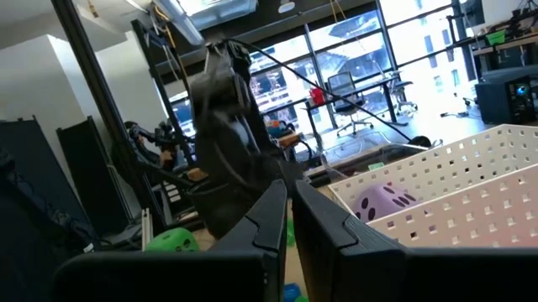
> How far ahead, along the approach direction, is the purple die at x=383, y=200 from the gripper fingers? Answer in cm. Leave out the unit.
21
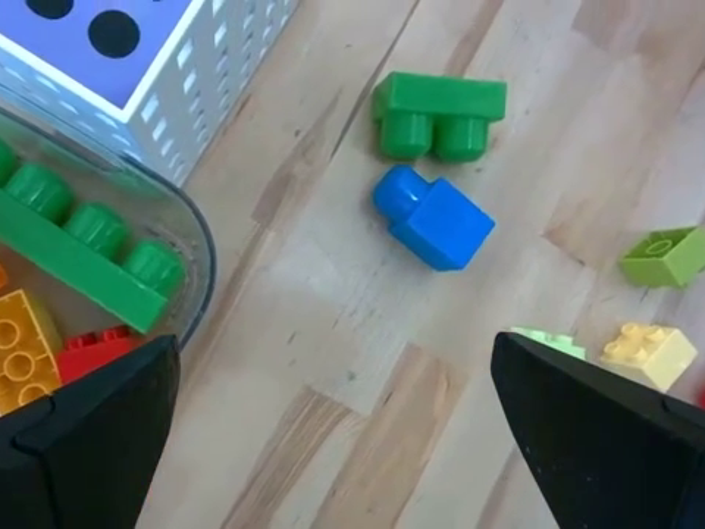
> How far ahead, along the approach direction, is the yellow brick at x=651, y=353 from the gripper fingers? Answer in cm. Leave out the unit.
13
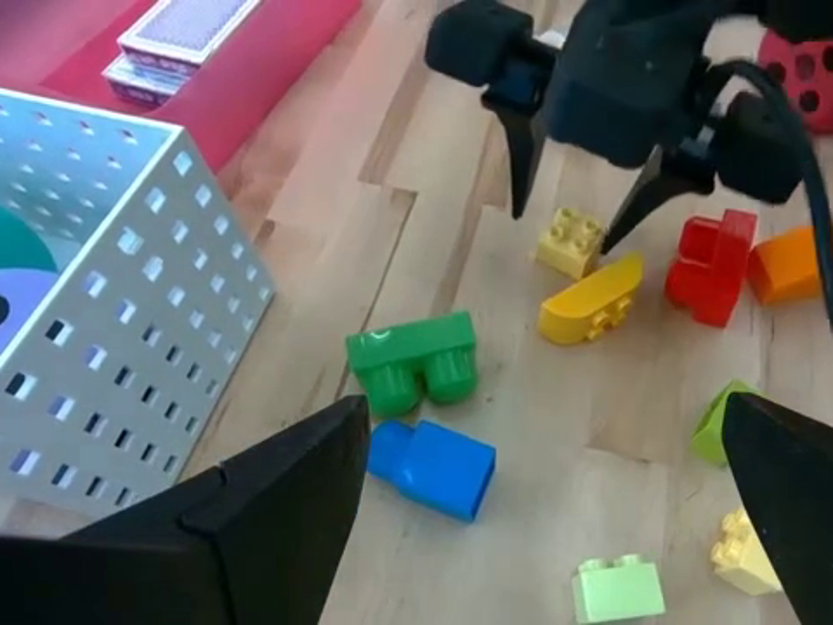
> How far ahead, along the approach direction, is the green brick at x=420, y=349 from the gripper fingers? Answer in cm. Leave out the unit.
16
